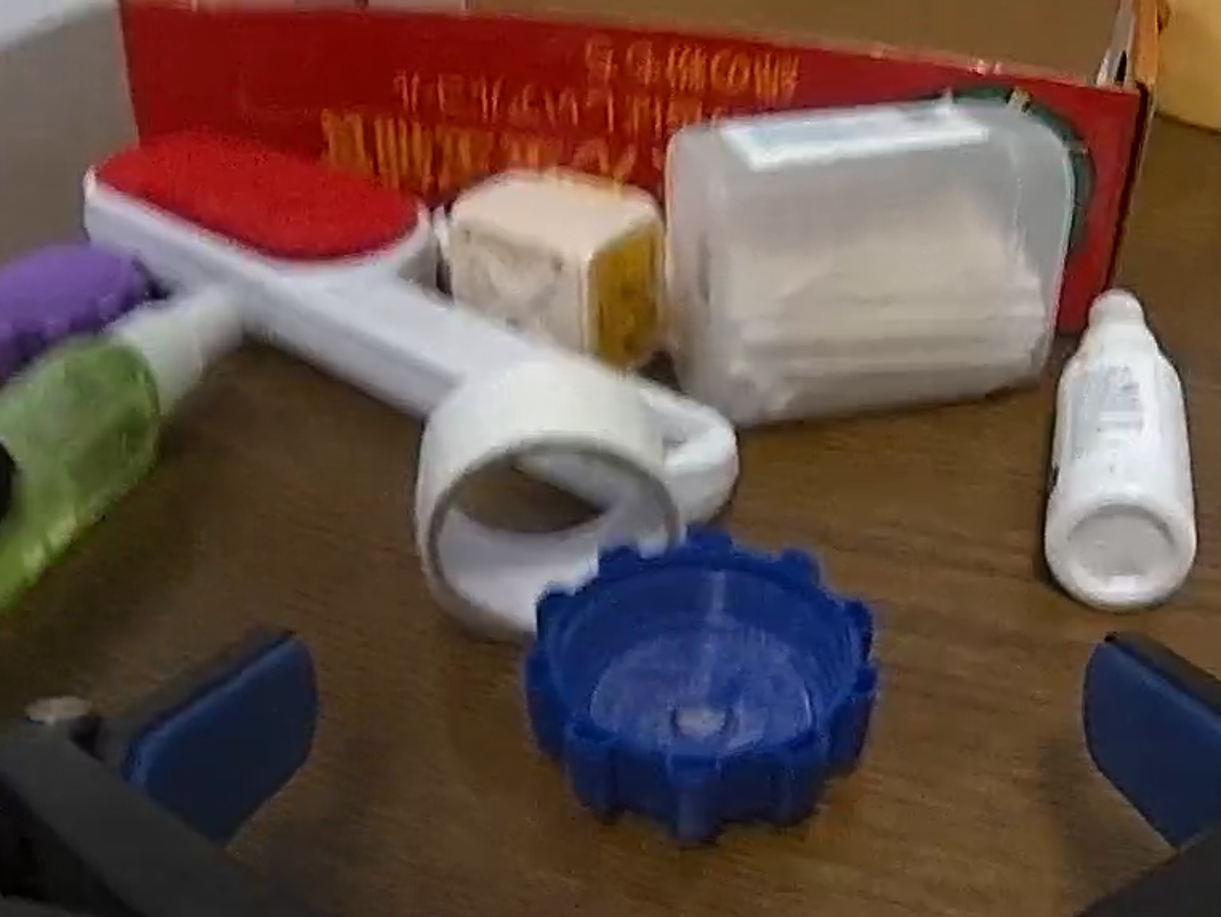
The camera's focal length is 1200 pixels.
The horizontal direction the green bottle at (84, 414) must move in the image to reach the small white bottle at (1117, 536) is right.
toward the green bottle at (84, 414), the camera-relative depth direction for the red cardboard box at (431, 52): closer
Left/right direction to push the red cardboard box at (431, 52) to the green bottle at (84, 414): left.
